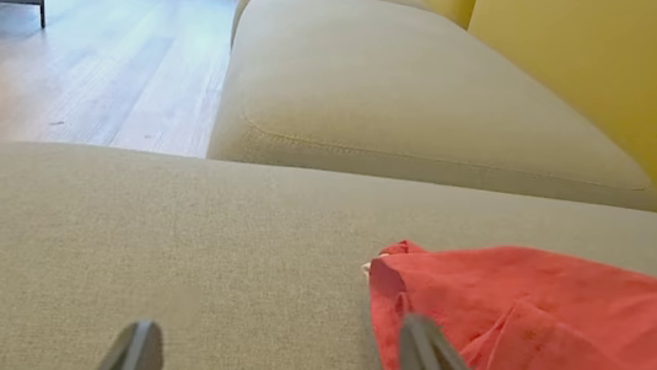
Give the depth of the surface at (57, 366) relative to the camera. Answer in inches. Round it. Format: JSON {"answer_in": 10}
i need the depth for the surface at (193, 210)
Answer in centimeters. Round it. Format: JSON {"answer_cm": 40}
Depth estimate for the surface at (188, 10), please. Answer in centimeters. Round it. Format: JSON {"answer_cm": 301}
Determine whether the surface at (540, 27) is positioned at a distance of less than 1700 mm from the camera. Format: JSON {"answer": true}
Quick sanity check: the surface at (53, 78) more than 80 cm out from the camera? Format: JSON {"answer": true}
